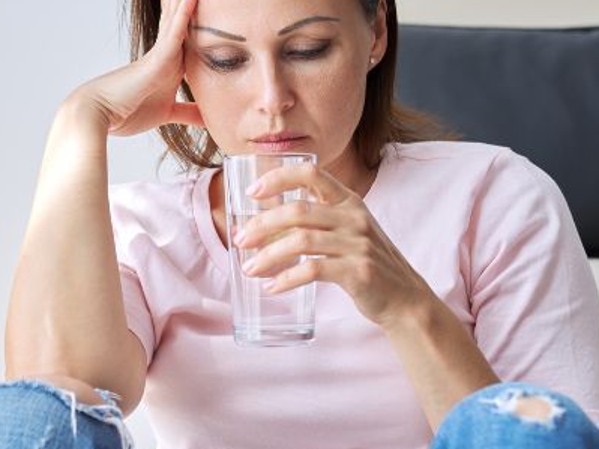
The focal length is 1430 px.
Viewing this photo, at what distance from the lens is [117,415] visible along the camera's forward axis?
1.01 metres

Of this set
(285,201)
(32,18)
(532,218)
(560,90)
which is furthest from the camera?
(32,18)

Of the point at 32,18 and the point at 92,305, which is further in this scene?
the point at 32,18

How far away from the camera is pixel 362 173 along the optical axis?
1384 millimetres

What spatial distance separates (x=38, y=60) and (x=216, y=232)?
1524 millimetres

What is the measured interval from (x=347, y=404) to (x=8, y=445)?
0.39 m

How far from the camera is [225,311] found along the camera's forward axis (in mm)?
1276

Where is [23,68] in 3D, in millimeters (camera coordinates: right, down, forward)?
(-535, -303, 2760)

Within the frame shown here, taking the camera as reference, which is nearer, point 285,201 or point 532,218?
point 285,201

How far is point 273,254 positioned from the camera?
41.2 inches

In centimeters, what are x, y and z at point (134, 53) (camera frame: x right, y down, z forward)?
(-17, -17, 145)

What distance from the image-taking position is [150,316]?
1287 mm

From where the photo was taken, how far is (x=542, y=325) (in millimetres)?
1232

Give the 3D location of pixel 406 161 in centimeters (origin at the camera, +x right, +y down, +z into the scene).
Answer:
(10, -6, 137)

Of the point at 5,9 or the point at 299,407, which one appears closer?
the point at 299,407

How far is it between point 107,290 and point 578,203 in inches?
39.2

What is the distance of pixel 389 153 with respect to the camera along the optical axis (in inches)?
54.7

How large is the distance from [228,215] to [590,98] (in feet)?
3.61

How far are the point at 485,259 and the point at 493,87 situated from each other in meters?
0.83

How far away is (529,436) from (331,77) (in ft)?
1.52

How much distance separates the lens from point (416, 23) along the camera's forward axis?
2369 mm

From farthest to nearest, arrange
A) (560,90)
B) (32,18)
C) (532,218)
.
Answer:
(32,18), (560,90), (532,218)

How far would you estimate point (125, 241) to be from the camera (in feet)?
4.33
